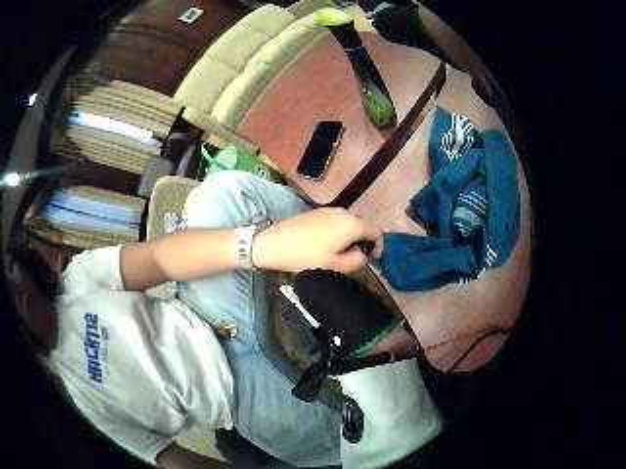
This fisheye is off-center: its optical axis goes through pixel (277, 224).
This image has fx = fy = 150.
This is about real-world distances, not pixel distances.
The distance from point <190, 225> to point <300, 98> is 21 inches.
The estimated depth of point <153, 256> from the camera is 9 inches.
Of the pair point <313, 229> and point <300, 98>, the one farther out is point <300, 98>.
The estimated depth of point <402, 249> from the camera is 7 inches.
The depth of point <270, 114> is 20 inches.
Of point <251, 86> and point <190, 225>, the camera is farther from point <251, 86>.
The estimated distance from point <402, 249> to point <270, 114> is 24 inches.
